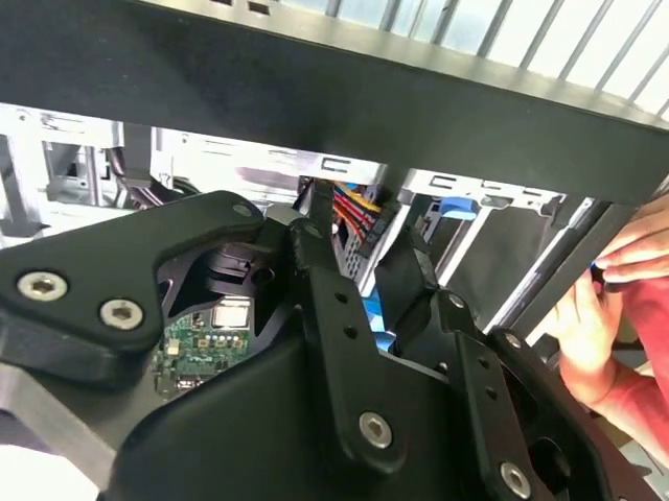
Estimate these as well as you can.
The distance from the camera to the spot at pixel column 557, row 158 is 6.7 in.
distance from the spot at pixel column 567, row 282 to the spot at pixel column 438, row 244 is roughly 3.0 in
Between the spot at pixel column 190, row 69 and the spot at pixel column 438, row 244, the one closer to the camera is the spot at pixel column 190, row 69.
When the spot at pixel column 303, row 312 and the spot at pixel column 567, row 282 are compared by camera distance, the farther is the spot at pixel column 567, row 282.
